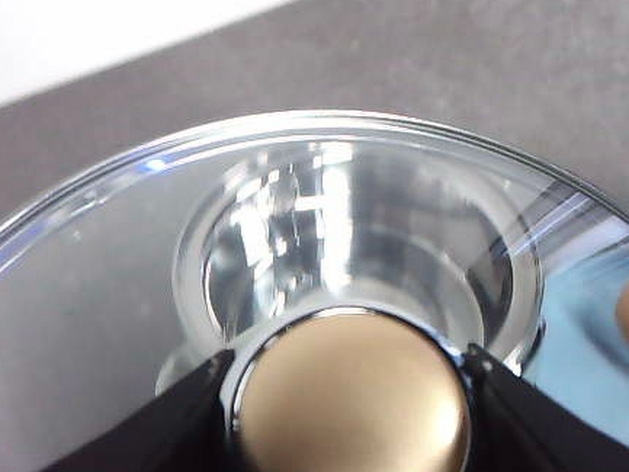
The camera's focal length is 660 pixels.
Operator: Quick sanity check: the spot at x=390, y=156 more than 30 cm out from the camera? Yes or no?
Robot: no
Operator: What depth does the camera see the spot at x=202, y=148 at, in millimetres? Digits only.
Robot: 183
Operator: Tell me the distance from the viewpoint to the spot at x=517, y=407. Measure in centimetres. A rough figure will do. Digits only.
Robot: 10
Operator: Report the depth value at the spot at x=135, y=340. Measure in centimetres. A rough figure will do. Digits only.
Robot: 17
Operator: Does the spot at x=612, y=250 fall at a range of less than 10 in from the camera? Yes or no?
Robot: yes
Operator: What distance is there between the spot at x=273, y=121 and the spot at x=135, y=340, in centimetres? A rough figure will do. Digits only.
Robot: 7
